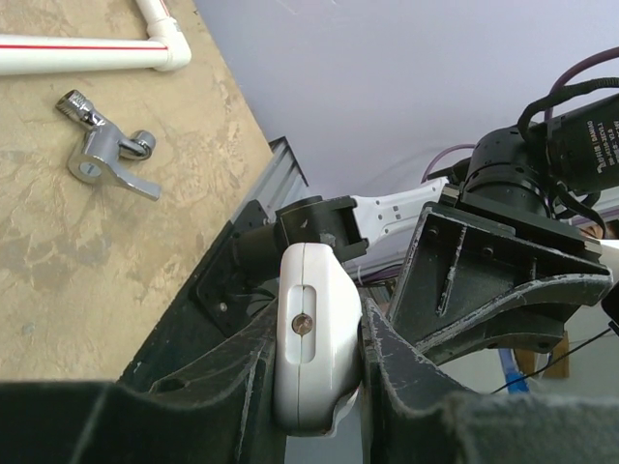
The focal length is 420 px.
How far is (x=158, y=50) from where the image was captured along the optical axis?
1.418 feet

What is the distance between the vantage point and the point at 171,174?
438 mm

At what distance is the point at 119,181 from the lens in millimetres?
339

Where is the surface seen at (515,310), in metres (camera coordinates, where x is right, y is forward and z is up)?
(0.119, 0.229, -0.046)

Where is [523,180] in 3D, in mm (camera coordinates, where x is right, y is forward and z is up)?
(135, 249, 33)

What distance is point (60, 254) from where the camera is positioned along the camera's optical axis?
306mm

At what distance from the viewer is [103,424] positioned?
3.4 cm

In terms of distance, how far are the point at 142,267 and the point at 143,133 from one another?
0.398 ft

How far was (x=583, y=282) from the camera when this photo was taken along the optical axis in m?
0.187

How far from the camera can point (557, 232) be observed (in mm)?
207

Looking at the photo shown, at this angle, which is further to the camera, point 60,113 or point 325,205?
point 325,205

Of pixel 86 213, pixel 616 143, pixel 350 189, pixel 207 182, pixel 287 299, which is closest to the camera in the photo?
pixel 287 299

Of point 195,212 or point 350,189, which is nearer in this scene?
point 195,212

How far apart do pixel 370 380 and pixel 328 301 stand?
0.028m

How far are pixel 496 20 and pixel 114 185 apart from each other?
567 millimetres

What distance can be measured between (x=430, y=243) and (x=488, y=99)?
537 mm

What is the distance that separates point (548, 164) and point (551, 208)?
0.029m

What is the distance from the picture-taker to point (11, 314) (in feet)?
0.873

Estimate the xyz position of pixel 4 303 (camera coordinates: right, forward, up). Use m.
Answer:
(-0.182, 0.265, -0.043)

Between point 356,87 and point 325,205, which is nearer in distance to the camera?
point 325,205

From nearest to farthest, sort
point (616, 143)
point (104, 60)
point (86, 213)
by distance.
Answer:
point (616, 143) < point (86, 213) < point (104, 60)

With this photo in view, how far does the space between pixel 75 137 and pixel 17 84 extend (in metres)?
0.049

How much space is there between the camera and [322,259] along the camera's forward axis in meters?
0.108
